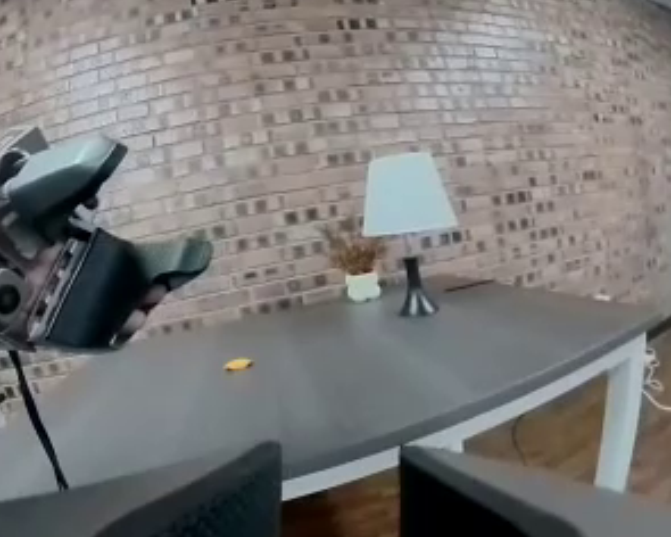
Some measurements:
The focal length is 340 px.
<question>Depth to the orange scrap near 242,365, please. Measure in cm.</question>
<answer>Approx. 62.9 cm.</answer>
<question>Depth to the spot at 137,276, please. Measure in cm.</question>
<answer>Approx. 21.8 cm.</answer>
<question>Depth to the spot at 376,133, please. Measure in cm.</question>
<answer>Approx. 124.4 cm.</answer>
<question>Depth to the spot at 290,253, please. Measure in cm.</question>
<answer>Approx. 121.5 cm.</answer>
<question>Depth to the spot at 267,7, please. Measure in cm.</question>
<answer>Approx. 112.2 cm.</answer>
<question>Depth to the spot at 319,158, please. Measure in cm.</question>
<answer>Approx. 121.0 cm.</answer>
